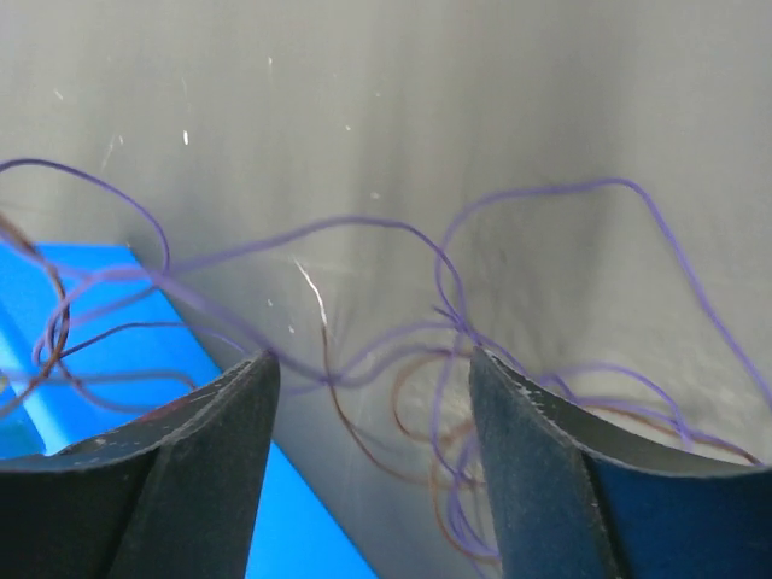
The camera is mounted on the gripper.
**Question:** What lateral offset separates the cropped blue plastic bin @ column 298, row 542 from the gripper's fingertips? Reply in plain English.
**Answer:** To be in line with the cropped blue plastic bin, the fingertips should slide 4.3 cm left.

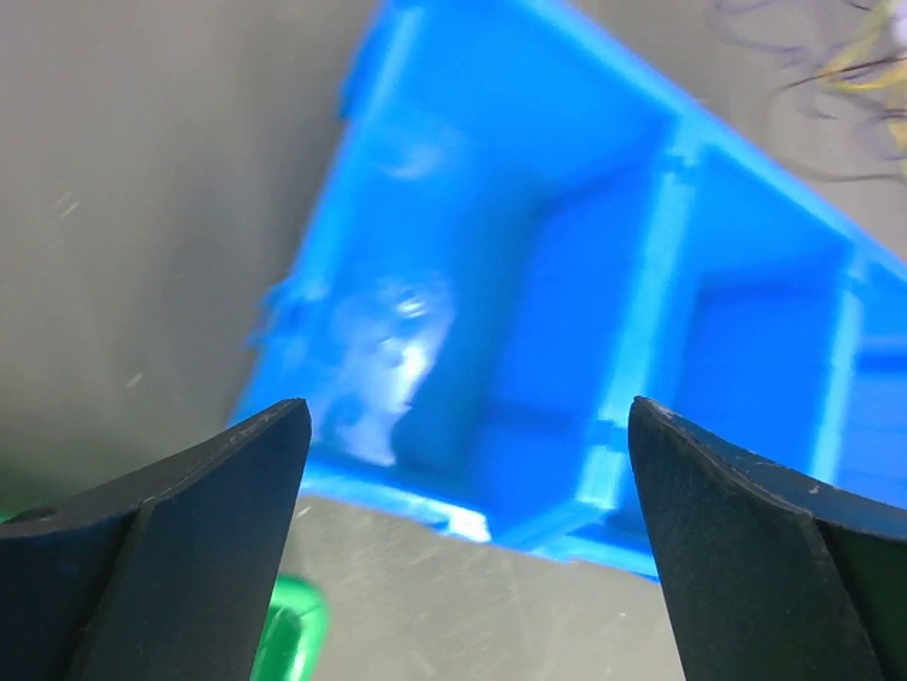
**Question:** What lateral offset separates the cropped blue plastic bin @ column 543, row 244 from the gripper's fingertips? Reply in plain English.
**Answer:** To be in line with the cropped blue plastic bin, the fingertips should slide 4.8 cm right.

